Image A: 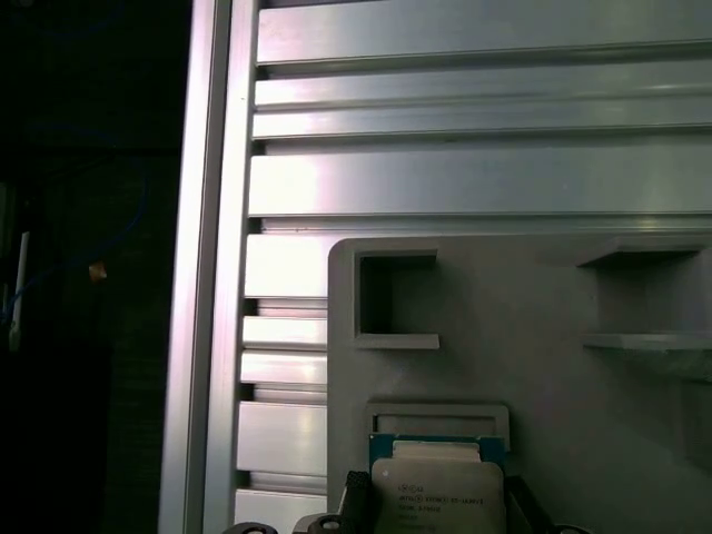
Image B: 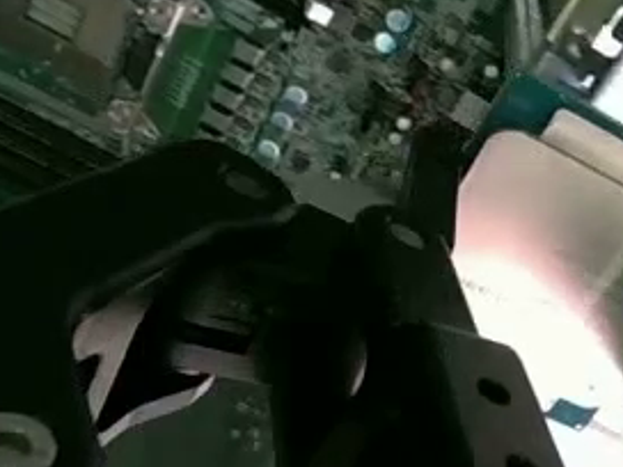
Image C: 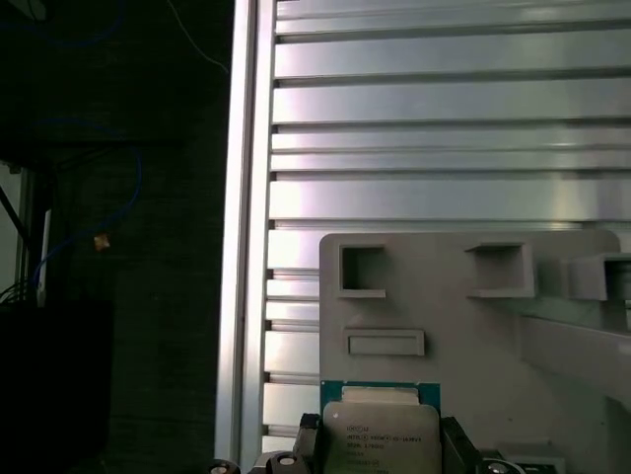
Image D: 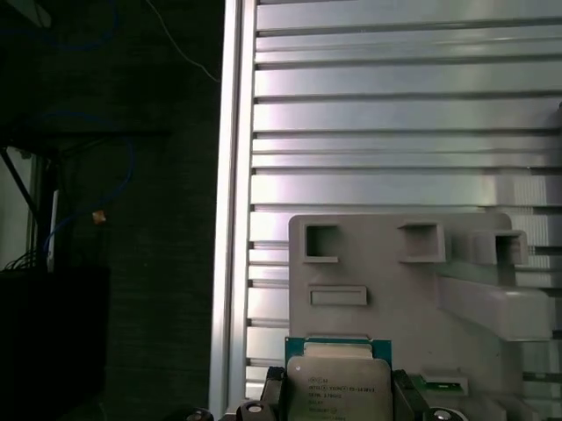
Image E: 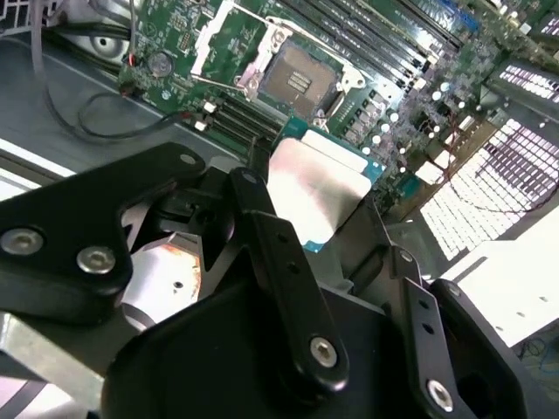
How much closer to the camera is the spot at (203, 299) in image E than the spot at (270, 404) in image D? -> 5.1 cm
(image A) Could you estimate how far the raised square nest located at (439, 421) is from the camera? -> ~17.8 cm
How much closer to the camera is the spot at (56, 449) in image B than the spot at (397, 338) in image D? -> 27.2 cm
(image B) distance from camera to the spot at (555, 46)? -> ~23.2 cm
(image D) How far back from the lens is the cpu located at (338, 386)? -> ~14.2 cm
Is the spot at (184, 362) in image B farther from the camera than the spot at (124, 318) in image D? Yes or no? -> no
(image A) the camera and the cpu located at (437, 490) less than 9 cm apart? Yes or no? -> no
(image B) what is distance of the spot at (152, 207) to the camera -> ~10.5 cm
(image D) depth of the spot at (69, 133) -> ~137.1 cm
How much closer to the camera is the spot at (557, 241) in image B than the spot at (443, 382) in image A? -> 4.1 cm
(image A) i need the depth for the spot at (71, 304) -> ~117.1 cm
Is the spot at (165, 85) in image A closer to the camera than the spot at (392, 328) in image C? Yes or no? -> no
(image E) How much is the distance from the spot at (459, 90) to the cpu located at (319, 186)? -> ~23.8 cm
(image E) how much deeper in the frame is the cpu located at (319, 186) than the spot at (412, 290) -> ~5.2 cm
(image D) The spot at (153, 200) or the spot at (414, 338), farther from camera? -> the spot at (153, 200)
